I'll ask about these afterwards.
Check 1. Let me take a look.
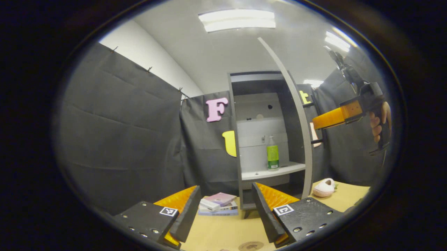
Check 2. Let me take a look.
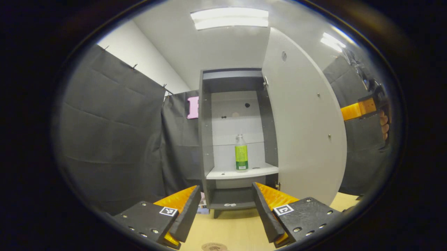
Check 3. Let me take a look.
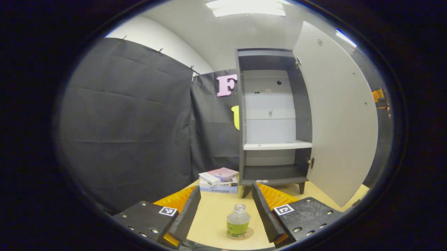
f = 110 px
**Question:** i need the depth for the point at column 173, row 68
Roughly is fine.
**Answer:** Roughly 43 inches from the viewpoint.

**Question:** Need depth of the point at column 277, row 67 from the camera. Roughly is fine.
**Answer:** The point at column 277, row 67 sits about 27 inches away.

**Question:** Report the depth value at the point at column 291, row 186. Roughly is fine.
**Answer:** Estimated at 21 inches.

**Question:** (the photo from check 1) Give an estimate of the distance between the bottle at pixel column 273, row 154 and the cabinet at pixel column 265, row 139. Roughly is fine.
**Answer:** Roughly 10 inches.

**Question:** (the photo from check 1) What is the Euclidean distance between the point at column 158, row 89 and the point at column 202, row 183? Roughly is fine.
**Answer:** 51 inches or so.

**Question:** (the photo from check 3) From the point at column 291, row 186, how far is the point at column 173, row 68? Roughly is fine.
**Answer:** 69 inches

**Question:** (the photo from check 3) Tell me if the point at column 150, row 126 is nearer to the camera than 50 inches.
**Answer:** Yes.

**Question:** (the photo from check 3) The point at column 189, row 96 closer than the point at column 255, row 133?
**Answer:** No.

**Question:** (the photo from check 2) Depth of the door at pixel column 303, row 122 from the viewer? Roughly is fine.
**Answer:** The depth is 11 inches.

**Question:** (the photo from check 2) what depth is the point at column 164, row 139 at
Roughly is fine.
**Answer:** 46 inches, roughly.

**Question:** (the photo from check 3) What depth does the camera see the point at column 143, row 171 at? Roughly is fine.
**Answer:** The depth is 26 inches.

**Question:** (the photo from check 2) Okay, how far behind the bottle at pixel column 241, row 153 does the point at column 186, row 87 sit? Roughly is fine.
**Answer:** It's 97 inches farther away.

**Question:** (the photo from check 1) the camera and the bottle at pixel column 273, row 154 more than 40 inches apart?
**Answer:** No.

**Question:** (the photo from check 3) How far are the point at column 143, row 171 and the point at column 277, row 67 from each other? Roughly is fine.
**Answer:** My estimate is 57 inches.

